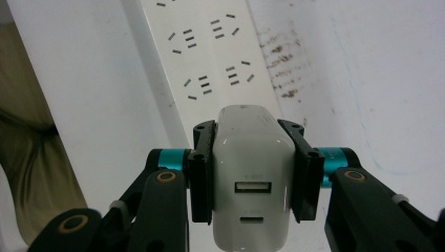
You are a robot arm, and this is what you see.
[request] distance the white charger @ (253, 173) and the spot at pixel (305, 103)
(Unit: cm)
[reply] 17.1
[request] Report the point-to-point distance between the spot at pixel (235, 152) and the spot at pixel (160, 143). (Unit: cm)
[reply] 17.3
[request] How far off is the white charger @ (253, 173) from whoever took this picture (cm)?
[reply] 7.9
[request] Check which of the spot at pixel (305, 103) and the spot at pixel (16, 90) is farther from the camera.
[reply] spot at pixel (16, 90)
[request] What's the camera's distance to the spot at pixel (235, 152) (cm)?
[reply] 7.7
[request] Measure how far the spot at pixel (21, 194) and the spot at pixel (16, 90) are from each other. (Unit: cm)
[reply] 16.3
